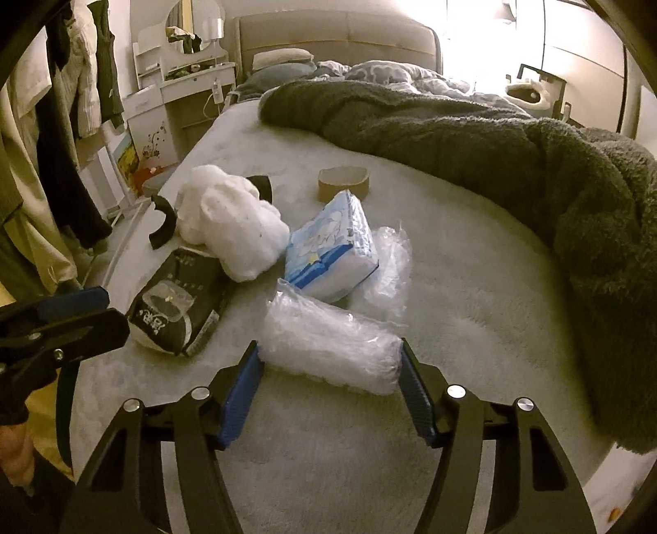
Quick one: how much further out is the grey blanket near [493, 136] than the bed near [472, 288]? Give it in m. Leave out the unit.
0.036
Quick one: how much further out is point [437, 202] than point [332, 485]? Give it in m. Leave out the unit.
0.143
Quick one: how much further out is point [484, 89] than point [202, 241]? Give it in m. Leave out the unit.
1.167
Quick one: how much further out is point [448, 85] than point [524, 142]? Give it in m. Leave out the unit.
0.893
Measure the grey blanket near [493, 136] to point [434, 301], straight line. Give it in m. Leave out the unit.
0.196
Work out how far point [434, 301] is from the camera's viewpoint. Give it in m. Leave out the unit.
0.148
